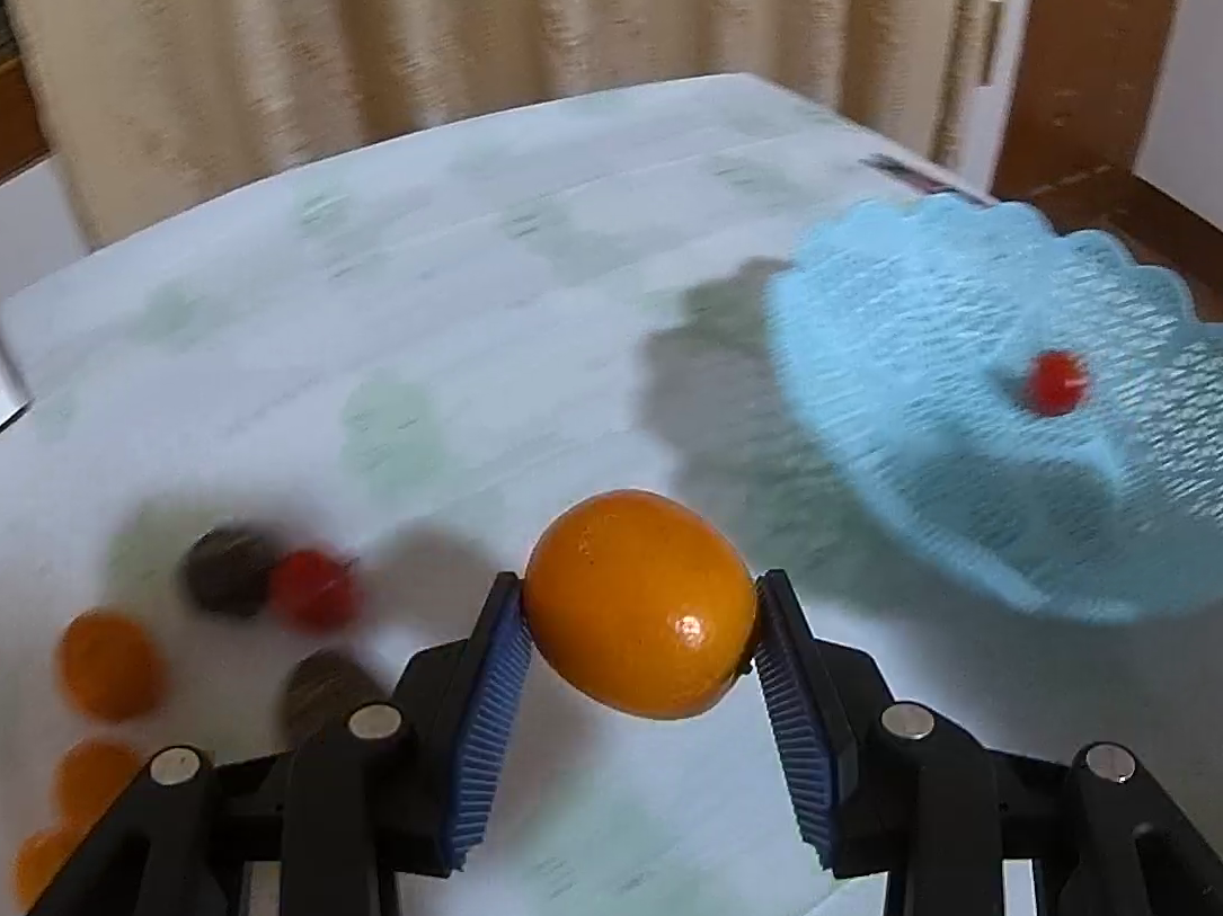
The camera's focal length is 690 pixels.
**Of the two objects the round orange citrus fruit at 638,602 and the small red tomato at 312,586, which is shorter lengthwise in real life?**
The small red tomato

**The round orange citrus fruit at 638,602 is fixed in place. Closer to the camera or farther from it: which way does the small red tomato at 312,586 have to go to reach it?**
Closer

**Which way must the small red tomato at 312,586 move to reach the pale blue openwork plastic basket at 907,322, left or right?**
Right

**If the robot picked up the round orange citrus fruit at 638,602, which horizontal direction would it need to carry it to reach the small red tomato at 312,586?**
Left

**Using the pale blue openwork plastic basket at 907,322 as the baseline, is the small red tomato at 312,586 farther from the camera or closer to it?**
Closer

